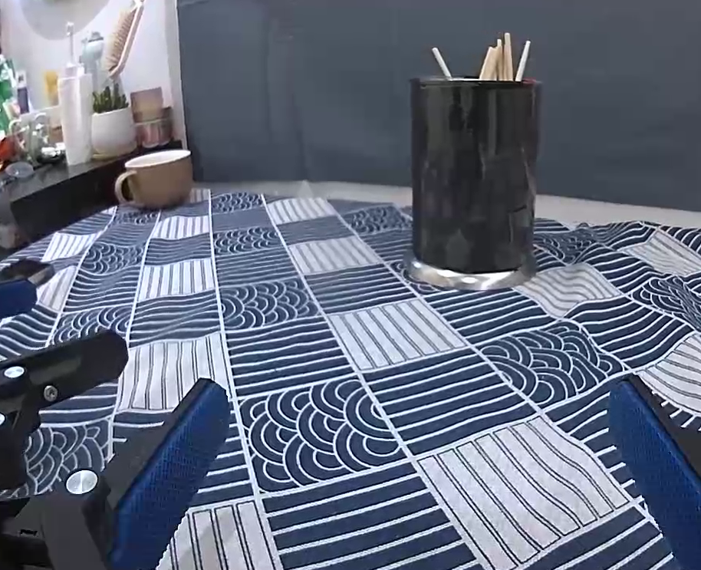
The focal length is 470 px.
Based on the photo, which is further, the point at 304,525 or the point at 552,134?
the point at 552,134

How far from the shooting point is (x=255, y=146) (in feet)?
2.34

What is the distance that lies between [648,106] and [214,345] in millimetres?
539

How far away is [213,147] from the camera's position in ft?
2.45

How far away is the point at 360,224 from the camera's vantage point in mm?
520

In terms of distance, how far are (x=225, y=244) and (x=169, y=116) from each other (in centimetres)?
40.0

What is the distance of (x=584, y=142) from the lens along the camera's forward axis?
20.30 inches

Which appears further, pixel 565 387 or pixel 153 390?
pixel 153 390

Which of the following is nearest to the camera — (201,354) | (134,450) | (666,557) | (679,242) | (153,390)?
(134,450)

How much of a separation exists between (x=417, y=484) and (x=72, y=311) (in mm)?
323

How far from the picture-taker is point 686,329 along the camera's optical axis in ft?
0.89

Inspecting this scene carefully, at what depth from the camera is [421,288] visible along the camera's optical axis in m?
0.38

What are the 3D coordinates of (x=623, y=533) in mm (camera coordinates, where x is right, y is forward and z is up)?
(110, 155, -108)

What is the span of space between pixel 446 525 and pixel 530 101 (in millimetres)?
293

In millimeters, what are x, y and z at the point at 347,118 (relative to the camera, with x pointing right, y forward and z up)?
(-8, 631, 230)

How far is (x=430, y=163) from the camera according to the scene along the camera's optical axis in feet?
1.16

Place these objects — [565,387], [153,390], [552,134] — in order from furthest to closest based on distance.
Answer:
[552,134] → [153,390] → [565,387]

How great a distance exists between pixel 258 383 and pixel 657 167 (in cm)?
52.5

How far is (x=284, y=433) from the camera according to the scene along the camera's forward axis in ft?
0.78

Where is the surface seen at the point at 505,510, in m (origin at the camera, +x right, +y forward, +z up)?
(0.063, 0.181, -0.099)

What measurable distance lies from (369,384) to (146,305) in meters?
0.21

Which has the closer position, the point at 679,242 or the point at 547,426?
the point at 547,426

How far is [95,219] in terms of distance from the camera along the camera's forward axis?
0.60m
